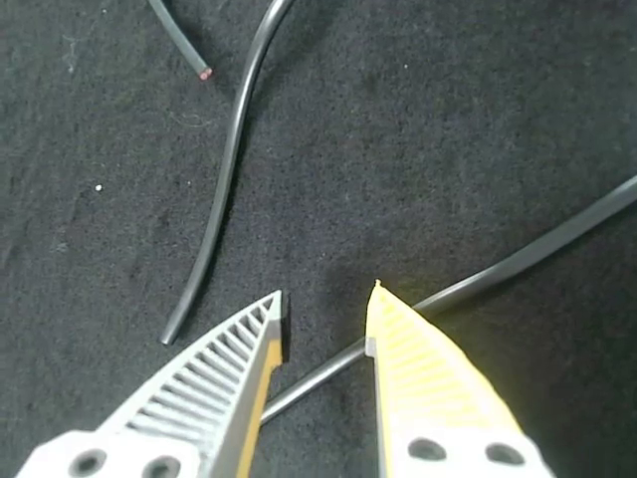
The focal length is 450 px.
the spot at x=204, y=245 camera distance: 14.7 cm
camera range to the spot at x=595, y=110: 11.5 cm
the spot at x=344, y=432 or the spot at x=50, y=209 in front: the spot at x=344, y=432
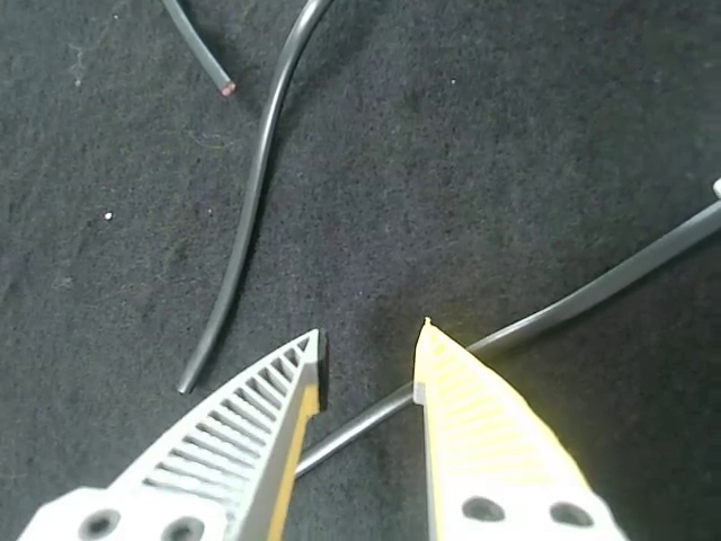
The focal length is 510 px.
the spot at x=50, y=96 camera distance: 17.1 cm
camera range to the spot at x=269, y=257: 14.5 cm
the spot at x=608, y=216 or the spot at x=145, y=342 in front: the spot at x=608, y=216
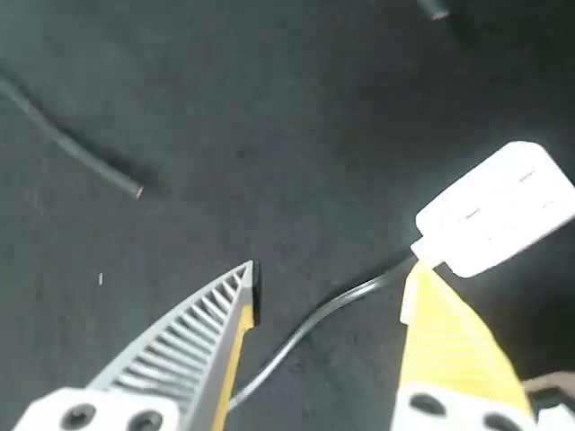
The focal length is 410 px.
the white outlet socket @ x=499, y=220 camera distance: 16.4 cm
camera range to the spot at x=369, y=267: 18.3 cm
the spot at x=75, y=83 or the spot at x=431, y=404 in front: the spot at x=431, y=404
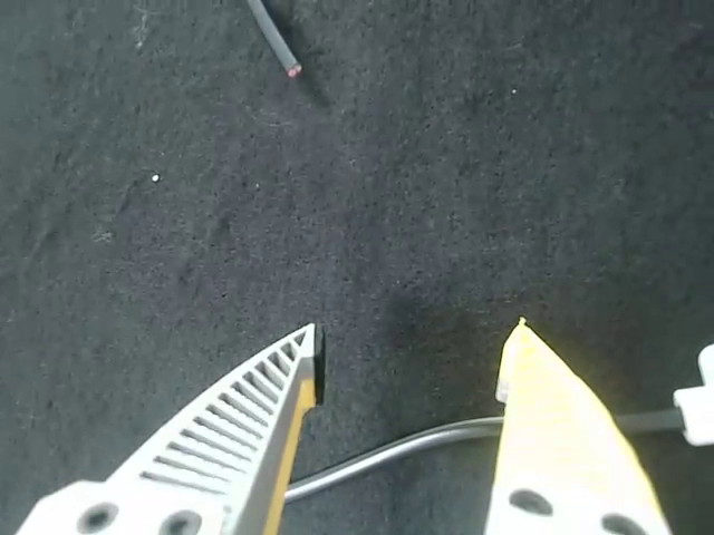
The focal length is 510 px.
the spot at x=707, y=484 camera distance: 12.0 cm
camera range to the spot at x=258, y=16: 15.0 cm
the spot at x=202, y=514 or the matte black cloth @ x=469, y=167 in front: the spot at x=202, y=514
